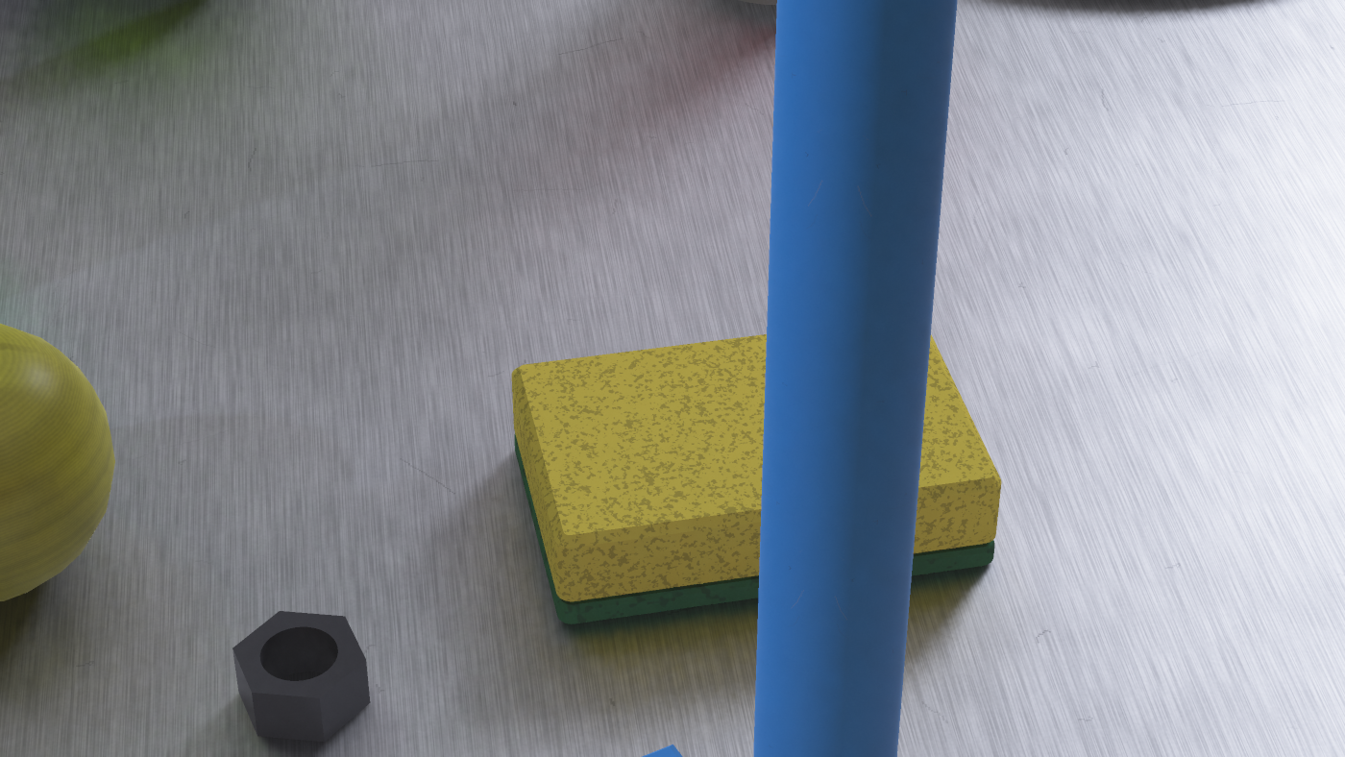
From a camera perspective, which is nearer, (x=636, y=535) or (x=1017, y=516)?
(x=636, y=535)

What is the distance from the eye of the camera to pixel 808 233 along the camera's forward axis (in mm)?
362

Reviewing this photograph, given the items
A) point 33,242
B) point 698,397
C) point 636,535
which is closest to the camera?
point 636,535

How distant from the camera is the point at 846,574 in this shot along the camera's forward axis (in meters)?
0.398

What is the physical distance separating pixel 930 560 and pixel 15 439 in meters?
0.208

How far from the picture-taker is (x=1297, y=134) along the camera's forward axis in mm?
756

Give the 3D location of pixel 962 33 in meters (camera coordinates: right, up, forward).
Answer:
(0.089, 0.107, 0.801)

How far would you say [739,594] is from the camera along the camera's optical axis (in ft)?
1.954

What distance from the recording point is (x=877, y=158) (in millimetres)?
352

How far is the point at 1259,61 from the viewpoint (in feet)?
2.587

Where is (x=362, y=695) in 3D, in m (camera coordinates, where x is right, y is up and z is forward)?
(-0.068, -0.069, 0.567)

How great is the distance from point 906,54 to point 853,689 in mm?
117

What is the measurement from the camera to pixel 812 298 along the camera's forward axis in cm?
36.8

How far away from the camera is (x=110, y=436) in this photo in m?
0.590

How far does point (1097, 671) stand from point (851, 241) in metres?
0.246

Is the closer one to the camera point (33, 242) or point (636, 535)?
point (636, 535)

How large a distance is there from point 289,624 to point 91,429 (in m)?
0.063

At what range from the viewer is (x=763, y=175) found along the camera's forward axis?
0.738m

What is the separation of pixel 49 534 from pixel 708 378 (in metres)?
0.158

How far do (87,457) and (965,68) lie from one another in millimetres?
321

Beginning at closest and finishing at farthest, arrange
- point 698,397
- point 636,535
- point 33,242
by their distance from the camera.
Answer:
point 636,535, point 698,397, point 33,242

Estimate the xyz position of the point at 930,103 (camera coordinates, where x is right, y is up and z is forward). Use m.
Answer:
(0.035, 0.037, 0.351)
